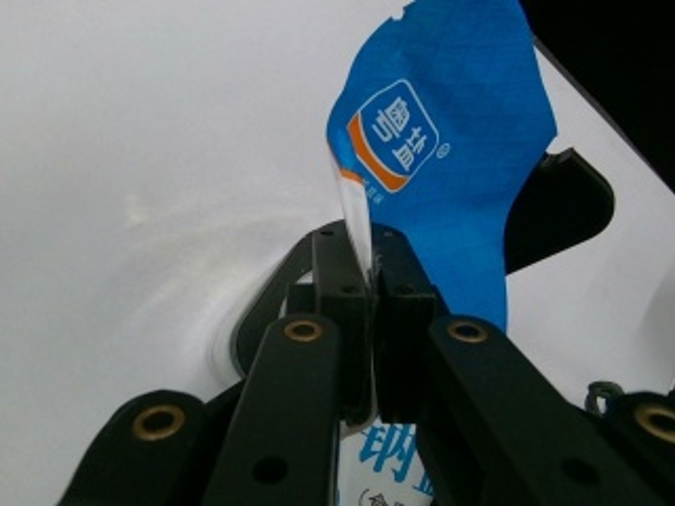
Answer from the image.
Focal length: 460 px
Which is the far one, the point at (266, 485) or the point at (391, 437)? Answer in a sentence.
The more distant is the point at (391, 437).
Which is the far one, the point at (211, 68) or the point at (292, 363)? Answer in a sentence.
The more distant is the point at (211, 68).
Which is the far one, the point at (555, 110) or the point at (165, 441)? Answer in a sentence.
The more distant is the point at (555, 110).
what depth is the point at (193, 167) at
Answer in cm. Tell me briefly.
About 26.4 cm.
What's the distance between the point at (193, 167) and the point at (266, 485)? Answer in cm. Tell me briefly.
Straight line: 24.3 cm.
